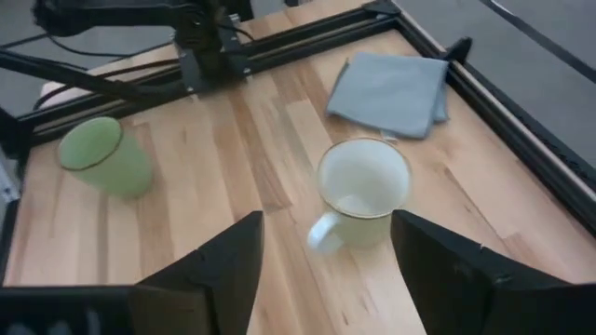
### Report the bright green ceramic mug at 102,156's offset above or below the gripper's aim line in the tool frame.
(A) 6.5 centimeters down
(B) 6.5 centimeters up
(A)

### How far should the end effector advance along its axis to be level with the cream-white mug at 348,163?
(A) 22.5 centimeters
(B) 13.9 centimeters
(A)

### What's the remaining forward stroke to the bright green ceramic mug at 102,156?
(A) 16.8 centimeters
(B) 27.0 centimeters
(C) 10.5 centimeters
(B)

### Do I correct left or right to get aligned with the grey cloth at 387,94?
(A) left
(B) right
(B)

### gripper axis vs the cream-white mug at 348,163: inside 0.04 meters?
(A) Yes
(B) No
(B)

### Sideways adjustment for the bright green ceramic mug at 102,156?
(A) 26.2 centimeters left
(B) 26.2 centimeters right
(A)

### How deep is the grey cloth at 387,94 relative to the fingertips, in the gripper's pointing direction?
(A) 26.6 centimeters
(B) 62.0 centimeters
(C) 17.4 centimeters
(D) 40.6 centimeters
(D)

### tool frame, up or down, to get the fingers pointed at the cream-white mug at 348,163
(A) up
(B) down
(B)

